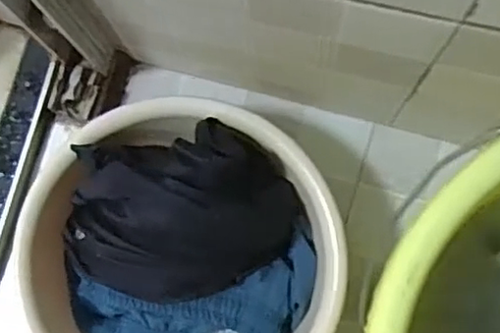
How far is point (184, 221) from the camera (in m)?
0.557
